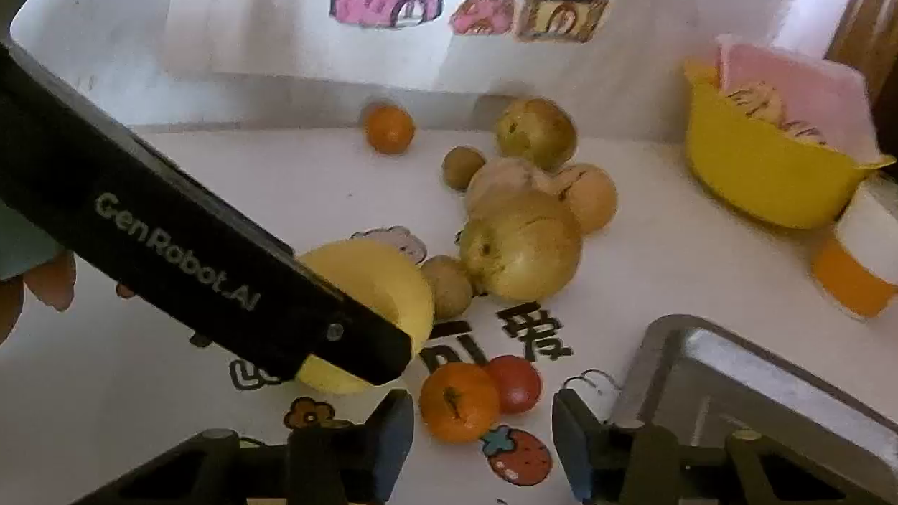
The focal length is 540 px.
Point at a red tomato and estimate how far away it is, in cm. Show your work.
Location: (516, 384)
Edges: (507, 355), (527, 410)
Size in pixels = sqrt((527 - 507)**2 + (410 - 355)**2) = 59 px
Real size ~ 2.3 cm
Depth = focal length * real size / size in pixels = 540 * 2.3 / 59 = 21.1 cm
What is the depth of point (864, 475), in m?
0.23
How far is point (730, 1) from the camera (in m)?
0.45
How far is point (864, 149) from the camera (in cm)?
37.9
